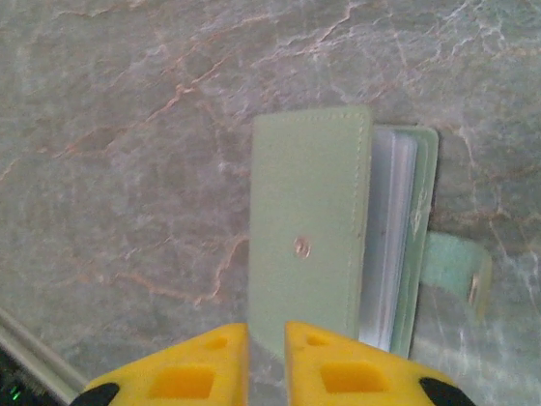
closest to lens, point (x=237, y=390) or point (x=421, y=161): point (x=237, y=390)
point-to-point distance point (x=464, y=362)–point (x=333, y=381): 4.3in
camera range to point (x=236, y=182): 8.1in
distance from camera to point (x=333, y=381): 2.9in
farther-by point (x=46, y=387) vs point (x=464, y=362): 7.8in
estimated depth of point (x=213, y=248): 8.6in
